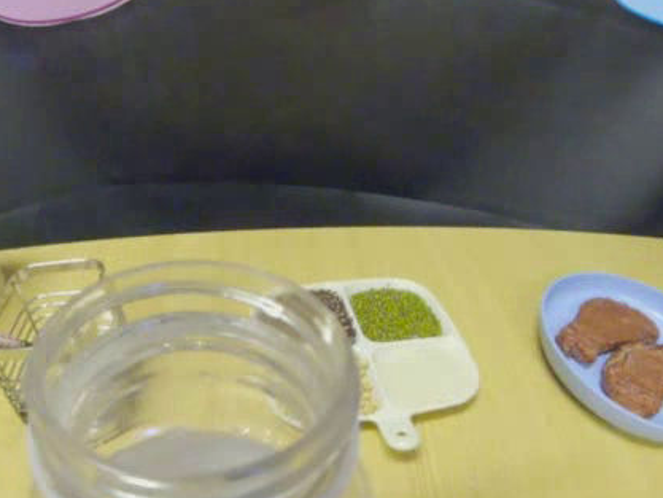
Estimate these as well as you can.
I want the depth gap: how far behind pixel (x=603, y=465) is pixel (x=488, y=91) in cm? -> Estimated 32.7 cm.
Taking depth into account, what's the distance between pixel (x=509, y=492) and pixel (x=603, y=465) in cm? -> My estimate is 8.2 cm.
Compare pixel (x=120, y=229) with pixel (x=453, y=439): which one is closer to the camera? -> Pixel (x=453, y=439) is the nearer one.
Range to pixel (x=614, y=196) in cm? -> Depth: 67.3 cm.
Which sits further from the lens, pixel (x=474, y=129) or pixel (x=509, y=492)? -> I'd go with pixel (x=474, y=129).
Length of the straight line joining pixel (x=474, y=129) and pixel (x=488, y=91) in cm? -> About 6.4 cm apart.
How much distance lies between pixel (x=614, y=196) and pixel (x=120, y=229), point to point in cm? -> Estimated: 72.4 cm.
